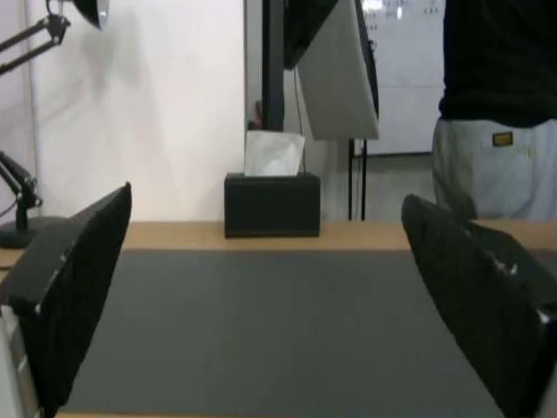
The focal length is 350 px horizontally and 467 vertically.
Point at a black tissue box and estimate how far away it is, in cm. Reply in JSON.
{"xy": [264, 206], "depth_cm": 72.1}
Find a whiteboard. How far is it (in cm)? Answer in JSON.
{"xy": [404, 19], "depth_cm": 258.2}
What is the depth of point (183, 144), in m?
0.866
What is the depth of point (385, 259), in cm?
56.6
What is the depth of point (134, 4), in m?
0.843
